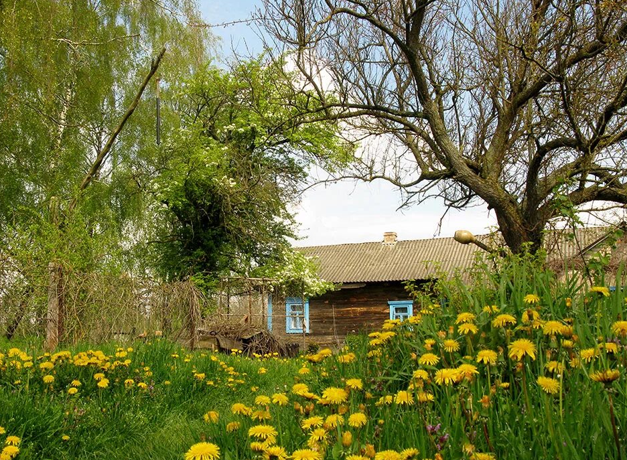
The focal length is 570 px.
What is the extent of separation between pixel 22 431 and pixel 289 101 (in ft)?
20.8

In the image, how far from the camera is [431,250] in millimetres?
23746

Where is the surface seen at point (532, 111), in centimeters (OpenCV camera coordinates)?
(361, -196, 939)

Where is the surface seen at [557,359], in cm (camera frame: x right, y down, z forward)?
(106, 56, 246)

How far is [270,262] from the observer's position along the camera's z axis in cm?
1837

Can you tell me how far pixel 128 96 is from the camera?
18.0 metres

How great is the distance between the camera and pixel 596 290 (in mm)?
2683

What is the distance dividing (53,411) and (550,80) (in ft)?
22.6

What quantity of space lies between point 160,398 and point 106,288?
3.91 meters

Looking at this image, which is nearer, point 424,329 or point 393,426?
point 393,426

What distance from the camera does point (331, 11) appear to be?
800 centimetres

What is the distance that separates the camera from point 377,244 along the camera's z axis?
25507 millimetres

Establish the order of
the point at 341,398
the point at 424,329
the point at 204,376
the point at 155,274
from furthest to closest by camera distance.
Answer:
the point at 155,274 > the point at 204,376 > the point at 424,329 > the point at 341,398

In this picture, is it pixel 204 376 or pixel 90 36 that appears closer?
pixel 204 376

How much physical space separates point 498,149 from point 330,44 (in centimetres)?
310

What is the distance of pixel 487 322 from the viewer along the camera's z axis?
10.0 ft

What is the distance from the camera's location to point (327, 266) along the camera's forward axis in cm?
2402

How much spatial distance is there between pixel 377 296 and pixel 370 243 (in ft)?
13.3

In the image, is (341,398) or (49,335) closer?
(341,398)

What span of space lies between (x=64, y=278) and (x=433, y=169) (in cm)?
616

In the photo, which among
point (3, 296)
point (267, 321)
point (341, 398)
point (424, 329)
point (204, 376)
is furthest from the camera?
point (267, 321)

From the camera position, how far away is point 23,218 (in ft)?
46.2

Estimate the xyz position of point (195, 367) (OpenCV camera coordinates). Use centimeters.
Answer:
(-117, 136, 564)
